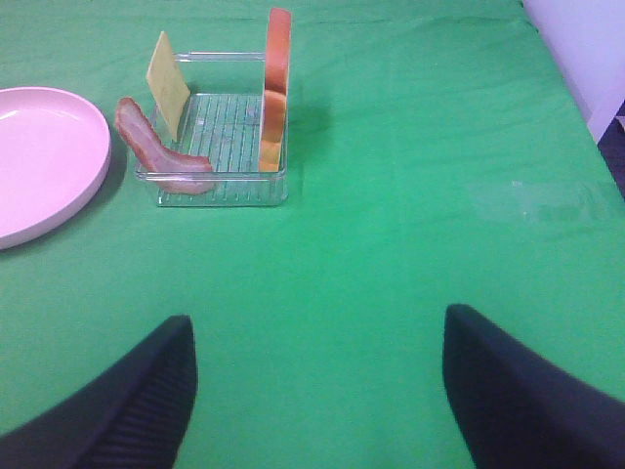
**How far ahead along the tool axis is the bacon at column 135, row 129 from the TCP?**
329 mm.

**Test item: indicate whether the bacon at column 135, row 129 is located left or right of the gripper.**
Left.

